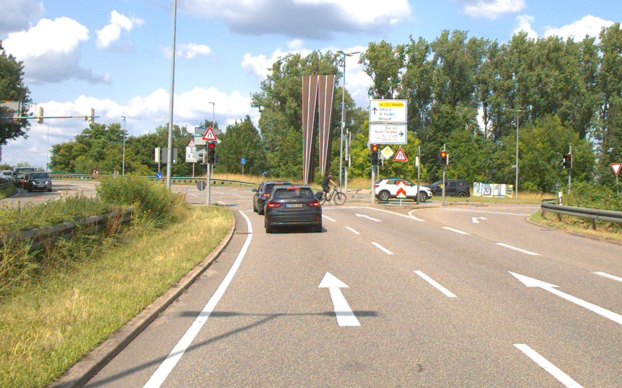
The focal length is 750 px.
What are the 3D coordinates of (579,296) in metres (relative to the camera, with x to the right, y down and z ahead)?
(3.68, 1.34, 10.06)

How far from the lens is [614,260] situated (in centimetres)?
1521

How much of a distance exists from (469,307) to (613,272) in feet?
16.3

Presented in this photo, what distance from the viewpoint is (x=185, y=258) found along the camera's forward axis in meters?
13.2

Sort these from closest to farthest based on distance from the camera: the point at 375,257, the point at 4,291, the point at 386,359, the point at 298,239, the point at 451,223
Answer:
the point at 386,359 < the point at 4,291 < the point at 375,257 < the point at 298,239 < the point at 451,223

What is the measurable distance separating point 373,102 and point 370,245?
26.5 metres

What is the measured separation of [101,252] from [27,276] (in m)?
4.00

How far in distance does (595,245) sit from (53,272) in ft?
46.4

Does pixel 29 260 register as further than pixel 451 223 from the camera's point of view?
No

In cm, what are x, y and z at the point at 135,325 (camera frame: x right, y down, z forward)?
(-177, 126, 761)

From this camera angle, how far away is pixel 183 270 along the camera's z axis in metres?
11.7

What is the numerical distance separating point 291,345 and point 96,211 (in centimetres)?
834

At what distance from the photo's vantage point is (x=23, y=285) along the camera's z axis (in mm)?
8884

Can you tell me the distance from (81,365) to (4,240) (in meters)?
3.61

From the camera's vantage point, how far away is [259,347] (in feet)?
22.7

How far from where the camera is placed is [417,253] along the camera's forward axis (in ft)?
52.3

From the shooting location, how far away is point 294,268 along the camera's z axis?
1339 cm

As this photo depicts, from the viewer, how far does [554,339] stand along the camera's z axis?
7.30 m

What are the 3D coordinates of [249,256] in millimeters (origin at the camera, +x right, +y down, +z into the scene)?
(-1272, 1235, 15530)

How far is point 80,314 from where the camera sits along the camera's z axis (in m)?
7.47

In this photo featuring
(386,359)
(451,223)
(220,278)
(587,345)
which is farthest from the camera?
(451,223)

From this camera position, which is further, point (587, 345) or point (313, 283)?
point (313, 283)

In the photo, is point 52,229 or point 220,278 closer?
point 52,229
